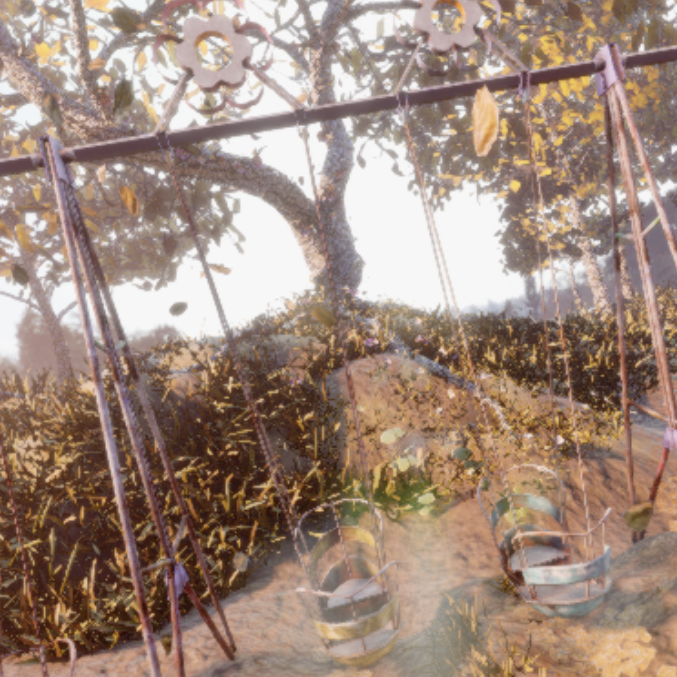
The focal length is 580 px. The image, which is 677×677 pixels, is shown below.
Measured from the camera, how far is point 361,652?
642 centimetres

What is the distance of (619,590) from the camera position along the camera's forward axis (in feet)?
22.2

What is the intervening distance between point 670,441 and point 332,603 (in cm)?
489

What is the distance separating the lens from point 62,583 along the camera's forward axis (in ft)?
34.2

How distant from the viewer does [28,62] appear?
17.9 m

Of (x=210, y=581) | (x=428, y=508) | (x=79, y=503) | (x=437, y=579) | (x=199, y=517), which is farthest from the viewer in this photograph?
(x=79, y=503)

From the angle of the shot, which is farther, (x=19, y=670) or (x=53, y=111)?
(x=19, y=670)

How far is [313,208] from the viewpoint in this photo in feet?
72.0

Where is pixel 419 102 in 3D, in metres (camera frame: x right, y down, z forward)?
(0.93, -2.51, 6.59)

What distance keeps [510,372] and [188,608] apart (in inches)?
359

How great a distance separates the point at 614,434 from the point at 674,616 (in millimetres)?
6696

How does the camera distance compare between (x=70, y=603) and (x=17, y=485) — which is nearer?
(x=70, y=603)

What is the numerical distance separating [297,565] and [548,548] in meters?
4.94

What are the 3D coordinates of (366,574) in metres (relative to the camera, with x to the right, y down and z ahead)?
(0.42, 3.39, 8.01)

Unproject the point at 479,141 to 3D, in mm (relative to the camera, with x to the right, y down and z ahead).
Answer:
(825, -1108, 3398)

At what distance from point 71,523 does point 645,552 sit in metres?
10.7

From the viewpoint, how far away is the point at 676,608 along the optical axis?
19.5ft

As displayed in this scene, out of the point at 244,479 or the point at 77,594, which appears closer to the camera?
the point at 77,594

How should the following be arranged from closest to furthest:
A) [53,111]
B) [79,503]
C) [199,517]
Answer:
[53,111] → [199,517] → [79,503]

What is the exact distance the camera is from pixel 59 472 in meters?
13.1

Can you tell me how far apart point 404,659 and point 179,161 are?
15.0 m

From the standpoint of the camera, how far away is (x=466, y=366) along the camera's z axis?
49.1ft

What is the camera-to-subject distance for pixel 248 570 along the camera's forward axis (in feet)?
35.2
